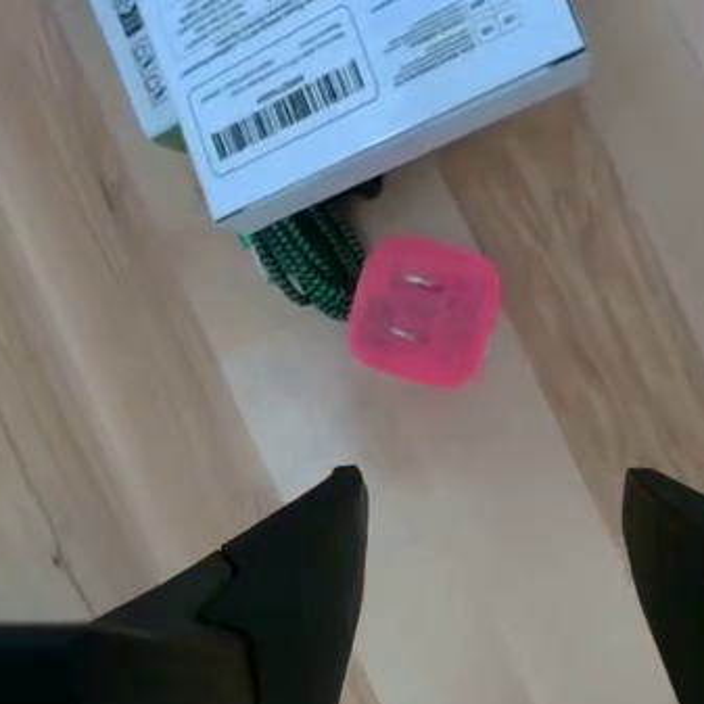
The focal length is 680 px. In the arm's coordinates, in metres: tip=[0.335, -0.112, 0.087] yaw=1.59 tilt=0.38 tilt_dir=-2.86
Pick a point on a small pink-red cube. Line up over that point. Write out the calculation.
Small pink-red cube: at (423, 314)
Going straight down, the gripper lands at: (506, 452)
Offset right in the image ~ -0.020 m
Offset up in the image ~ 0.036 m
Image right, in the arm's axes = (cos(yaw), sin(yaw)) = (cos(1.59), sin(1.59)) = (-0.019, 1.000)
Image up, in the arm's axes = (-sin(yaw), cos(yaw)) = (-1.000, -0.019)
Move = offset right * image right + offset up * image up = -0.020 * (-0.019, 1.000) + 0.036 * (-1.000, -0.019) = (-0.036, -0.021) m
New position = tip + move = (0.335, -0.112) + (-0.036, -0.021) = (0.299, -0.133) m
Distance to move = sqrt((-0.036)**2 + (-0.021)**2) = 0.042 m
Lined up before moving (within 0.02 m)? 0.042 >= 0.02, so no
